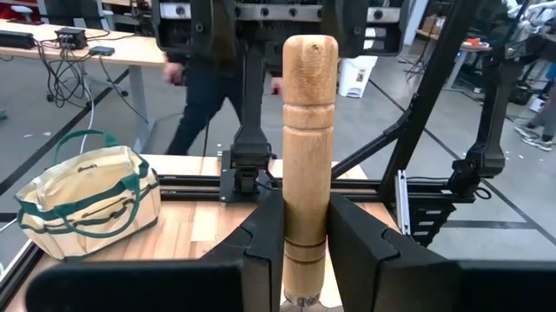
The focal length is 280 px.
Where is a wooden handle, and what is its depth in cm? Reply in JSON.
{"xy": [309, 50], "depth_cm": 7.8}
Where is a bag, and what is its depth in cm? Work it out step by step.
Location: (89, 202)
Edges: (48, 168), (130, 234)
Span in pixels = sqrt((130 - 48)^2 + (234 - 168)^2) = 105 px
Actual span: about 17.4 cm
Distance = focal length * actual span / span in pixels = 280 * 17.4 / 105 = 46.4 cm
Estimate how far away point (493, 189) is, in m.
2.428
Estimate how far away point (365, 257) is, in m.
0.065
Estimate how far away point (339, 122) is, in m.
3.169
